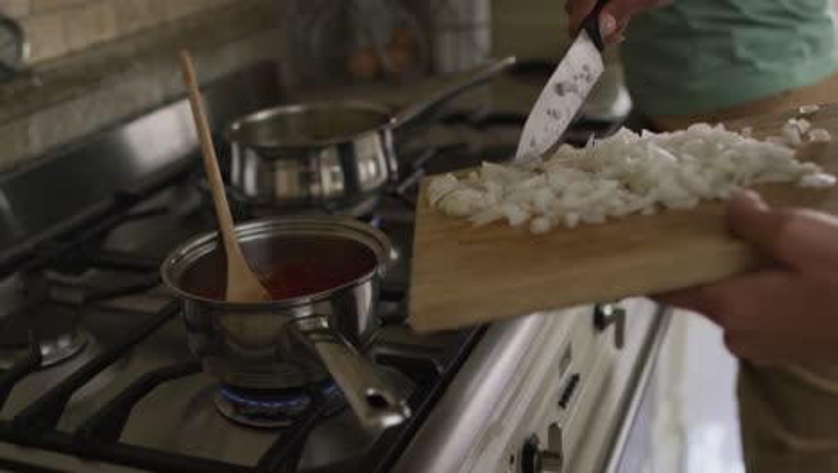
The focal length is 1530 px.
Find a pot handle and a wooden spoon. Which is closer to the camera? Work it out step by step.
Pot handle: at (453, 90), depth ≈ 167.6 cm
Wooden spoon: at (235, 257), depth ≈ 127.3 cm
Depths: 127.3 < 167.6
Closer: wooden spoon
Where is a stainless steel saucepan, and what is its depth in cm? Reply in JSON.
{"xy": [328, 147], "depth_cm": 147.4}
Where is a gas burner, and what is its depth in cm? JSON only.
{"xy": [274, 404], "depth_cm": 121.7}
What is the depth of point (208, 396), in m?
1.26
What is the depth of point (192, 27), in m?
1.84
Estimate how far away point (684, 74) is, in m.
1.62
